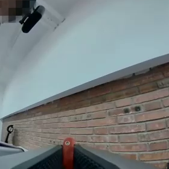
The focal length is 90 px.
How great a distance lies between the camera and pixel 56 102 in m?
0.964

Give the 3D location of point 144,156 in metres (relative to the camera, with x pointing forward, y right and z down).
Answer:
(0.384, 0.363, 0.384)

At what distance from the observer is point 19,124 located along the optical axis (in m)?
1.425

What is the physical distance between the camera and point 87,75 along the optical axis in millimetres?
669

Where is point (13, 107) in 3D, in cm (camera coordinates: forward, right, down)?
(157.9, -155.0, 47.1)

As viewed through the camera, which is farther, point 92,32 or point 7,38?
point 7,38

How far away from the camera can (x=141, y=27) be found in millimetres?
549

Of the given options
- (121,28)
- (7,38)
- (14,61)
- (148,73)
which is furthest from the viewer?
(14,61)

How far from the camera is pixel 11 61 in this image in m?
2.371

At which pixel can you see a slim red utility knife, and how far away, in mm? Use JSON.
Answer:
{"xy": [67, 166], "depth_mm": 82}

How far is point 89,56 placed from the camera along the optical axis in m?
0.728

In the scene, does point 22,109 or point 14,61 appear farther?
point 14,61

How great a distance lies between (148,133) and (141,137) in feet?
0.148

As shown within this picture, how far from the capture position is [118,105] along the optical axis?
0.600 m

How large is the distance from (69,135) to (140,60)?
759mm

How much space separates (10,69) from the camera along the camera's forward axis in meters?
2.625

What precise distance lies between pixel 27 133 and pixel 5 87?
352.9cm

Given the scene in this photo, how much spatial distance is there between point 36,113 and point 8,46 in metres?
2.157
